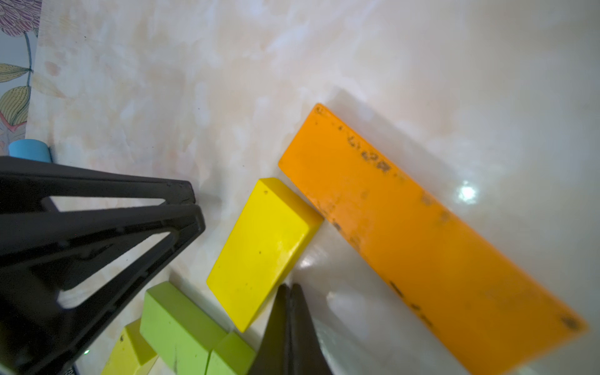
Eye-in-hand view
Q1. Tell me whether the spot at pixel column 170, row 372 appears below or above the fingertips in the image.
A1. Below.

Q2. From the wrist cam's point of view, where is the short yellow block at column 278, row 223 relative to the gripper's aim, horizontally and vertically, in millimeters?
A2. 7 left, 37 up

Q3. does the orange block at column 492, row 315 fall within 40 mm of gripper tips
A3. No.

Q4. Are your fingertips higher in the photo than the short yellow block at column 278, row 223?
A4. No.

